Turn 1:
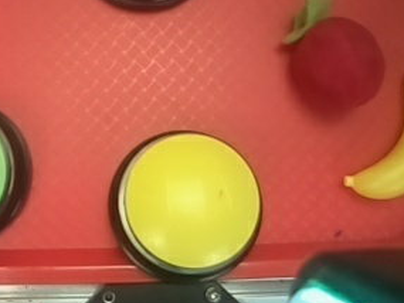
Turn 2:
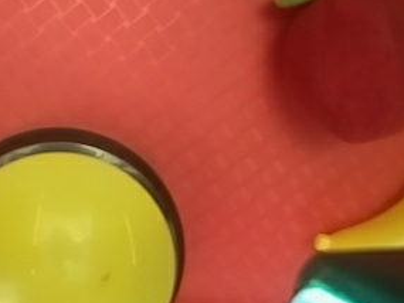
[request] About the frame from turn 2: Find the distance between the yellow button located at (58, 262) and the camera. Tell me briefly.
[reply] Estimated at 0.131 m.
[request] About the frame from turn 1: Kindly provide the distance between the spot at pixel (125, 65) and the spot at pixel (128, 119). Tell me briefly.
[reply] Around 0.033 m.
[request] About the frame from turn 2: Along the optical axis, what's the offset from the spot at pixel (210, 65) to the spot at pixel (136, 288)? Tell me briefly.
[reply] Around -0.036 m, I think.
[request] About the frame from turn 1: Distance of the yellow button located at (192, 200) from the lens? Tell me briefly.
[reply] Around 0.245 m.
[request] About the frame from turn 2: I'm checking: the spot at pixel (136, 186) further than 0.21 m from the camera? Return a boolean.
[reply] false
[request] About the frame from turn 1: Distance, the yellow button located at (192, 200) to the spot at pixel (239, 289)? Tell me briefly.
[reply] Roughly 0.076 m.
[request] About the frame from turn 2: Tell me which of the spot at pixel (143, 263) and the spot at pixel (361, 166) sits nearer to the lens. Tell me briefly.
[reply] Closer: the spot at pixel (143, 263)
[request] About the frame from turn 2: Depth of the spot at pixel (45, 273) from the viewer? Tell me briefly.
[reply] About 0.130 m from the camera.
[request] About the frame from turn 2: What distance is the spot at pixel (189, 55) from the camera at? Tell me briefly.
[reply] It's roughly 0.172 m from the lens.
